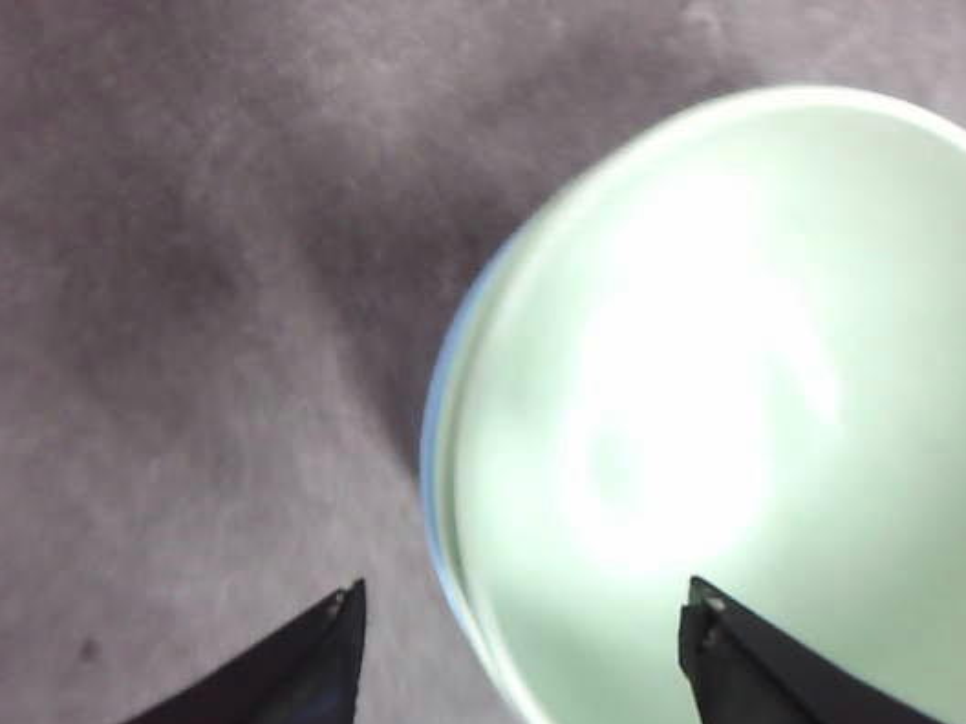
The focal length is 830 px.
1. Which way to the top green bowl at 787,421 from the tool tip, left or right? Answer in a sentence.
To grasp the top green bowl at 787,421, the jaws have to slide right.
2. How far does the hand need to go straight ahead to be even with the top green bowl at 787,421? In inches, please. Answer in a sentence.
The forward distance from the fingertips along the gripper's pointing direction to the top green bowl at 787,421 is 4.2 in.
